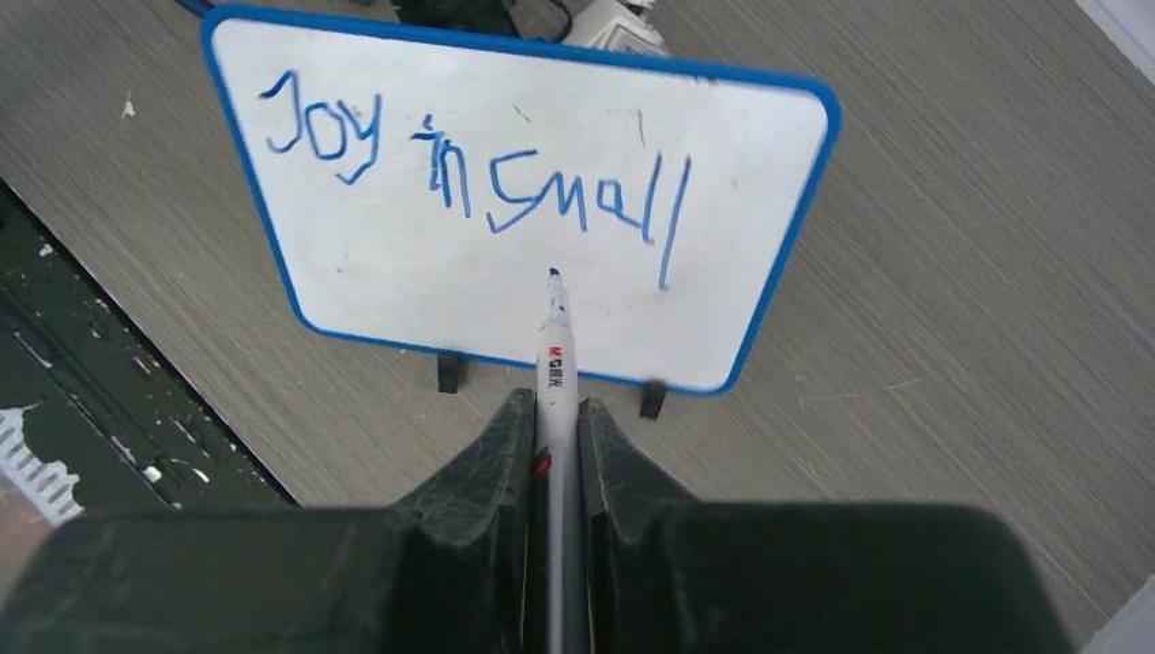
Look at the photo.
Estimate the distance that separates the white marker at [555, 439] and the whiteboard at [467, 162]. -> roughly 21.9 cm
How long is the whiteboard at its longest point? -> About 29.7 cm.
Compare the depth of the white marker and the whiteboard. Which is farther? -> The whiteboard is farther.
